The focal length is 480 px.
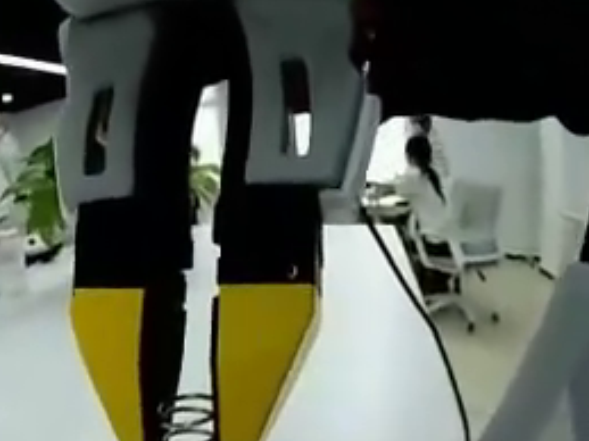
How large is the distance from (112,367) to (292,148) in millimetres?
65

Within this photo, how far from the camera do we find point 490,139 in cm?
492.7

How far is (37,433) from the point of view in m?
0.35

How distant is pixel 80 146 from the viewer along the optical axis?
0.381ft

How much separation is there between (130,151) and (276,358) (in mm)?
61

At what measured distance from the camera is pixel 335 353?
1.795 feet

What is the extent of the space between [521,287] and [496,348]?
1.82 meters

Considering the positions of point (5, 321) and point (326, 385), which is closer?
point (326, 385)

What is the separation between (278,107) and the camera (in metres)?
0.11

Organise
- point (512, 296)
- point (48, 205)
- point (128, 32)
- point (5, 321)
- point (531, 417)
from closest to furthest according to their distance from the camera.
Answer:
point (128, 32) < point (531, 417) < point (5, 321) < point (48, 205) < point (512, 296)

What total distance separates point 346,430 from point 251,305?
1.029 ft

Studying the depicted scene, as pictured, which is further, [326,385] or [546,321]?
[326,385]

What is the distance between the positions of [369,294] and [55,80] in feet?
21.44

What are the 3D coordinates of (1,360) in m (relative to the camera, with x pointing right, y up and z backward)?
(-0.384, -0.168, -0.529)

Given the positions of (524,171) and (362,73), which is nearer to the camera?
(362,73)

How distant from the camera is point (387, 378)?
47.3cm

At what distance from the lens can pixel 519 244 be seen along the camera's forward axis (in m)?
5.02

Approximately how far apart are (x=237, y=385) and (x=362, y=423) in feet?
1.05

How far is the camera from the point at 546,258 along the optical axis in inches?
182.90

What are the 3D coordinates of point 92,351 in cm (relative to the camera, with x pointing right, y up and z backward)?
(-4.7, -2.9, -10.2)

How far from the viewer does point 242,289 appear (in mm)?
100

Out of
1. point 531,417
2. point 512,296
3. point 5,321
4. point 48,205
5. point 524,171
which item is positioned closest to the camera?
point 531,417

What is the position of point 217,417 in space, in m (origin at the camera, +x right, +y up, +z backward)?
(-0.016, -0.042, -0.096)
